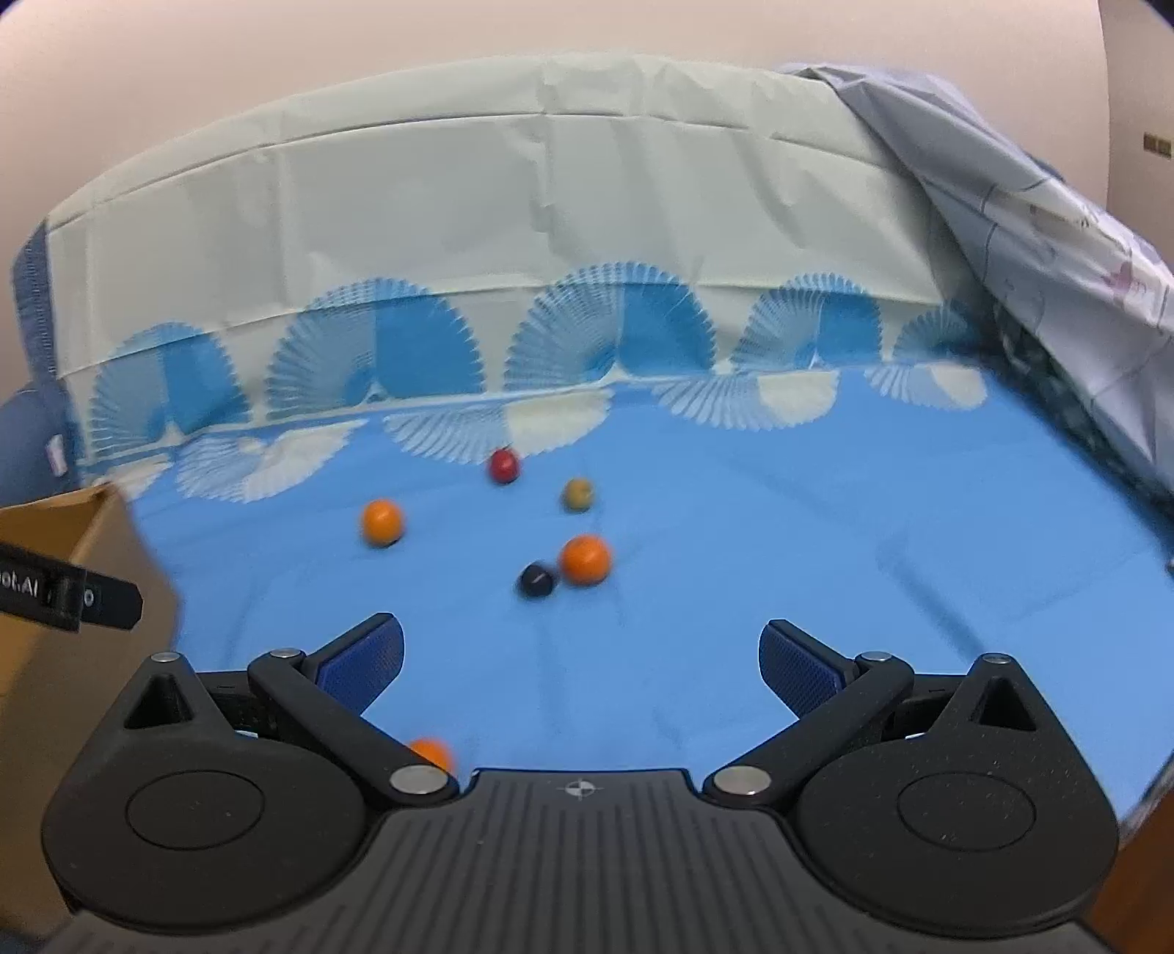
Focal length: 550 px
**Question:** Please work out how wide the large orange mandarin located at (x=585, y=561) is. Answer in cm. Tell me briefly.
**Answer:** Around 3.7 centimetres, I'd say.

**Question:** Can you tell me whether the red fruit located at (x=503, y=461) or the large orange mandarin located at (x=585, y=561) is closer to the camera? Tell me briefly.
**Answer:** The large orange mandarin is closer to the camera.

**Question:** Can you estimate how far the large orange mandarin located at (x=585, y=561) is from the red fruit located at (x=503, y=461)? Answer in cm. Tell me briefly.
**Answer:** roughly 15.4 centimetres

